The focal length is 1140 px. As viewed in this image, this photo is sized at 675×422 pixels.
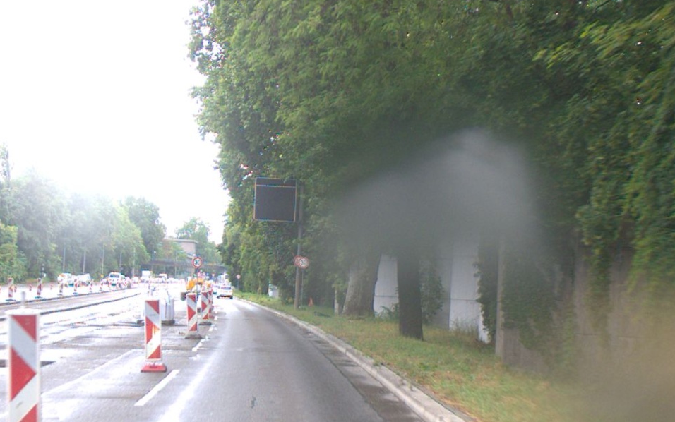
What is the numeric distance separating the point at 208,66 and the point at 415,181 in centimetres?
3669

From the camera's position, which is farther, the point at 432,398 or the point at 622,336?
the point at 622,336

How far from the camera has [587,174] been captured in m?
18.9

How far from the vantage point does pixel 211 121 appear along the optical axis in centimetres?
6320

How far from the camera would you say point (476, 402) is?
13157 millimetres

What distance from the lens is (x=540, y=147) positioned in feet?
63.8

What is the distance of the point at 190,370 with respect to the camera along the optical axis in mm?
20408

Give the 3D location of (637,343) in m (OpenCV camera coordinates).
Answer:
(4.36, 1.84, 16.61)

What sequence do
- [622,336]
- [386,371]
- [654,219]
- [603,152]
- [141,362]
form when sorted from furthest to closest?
[141,362], [622,336], [386,371], [603,152], [654,219]

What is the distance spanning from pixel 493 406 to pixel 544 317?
1258 centimetres

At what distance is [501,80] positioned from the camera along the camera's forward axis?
19567 millimetres

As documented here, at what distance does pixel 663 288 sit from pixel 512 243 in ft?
32.5

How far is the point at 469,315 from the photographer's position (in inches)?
1600

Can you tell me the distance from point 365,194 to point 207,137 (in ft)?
121

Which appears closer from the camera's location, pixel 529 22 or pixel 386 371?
pixel 386 371

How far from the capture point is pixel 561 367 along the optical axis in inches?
811

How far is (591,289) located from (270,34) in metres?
8.75

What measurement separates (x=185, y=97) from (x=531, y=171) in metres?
59.9

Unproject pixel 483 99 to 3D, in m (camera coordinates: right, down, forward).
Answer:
(2.66, -1.94, 21.06)

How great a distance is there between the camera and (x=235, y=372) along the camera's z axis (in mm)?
19653

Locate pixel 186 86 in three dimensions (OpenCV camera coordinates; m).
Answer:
(-10.29, -8.04, 77.80)

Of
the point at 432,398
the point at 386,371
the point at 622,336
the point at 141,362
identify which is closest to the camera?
the point at 432,398
